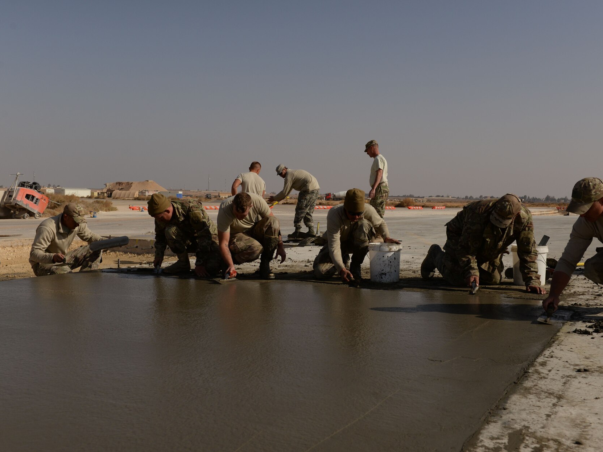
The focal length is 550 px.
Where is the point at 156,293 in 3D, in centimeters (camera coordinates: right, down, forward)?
(-144, 67, 550)

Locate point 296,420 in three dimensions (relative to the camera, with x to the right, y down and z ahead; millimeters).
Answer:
(-22, 823, 2314)

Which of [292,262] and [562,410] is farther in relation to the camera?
[292,262]

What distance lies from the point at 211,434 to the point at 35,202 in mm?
19619

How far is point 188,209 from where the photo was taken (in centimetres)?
677

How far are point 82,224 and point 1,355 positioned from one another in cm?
383

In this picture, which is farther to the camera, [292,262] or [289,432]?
[292,262]

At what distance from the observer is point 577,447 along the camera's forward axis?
202cm

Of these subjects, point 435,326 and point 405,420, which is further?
point 435,326

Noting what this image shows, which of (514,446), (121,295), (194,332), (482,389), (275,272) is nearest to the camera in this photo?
(514,446)

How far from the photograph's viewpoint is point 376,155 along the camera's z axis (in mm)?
9586

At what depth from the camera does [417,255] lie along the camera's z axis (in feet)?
28.6

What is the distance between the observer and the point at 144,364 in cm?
313

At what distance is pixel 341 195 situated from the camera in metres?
9.01

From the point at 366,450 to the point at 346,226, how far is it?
4209 mm

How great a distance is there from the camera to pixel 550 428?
2179mm

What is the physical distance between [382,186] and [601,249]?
545cm

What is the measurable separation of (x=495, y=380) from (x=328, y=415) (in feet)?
3.15

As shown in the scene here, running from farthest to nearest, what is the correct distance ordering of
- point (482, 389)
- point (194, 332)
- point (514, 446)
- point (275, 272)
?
1. point (275, 272)
2. point (194, 332)
3. point (482, 389)
4. point (514, 446)

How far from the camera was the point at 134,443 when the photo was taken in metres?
2.13

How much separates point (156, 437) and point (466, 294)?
3.74 m

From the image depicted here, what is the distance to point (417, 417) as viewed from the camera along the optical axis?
233 centimetres

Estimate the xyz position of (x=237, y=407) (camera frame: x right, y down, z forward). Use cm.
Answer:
(-29, 82, 247)
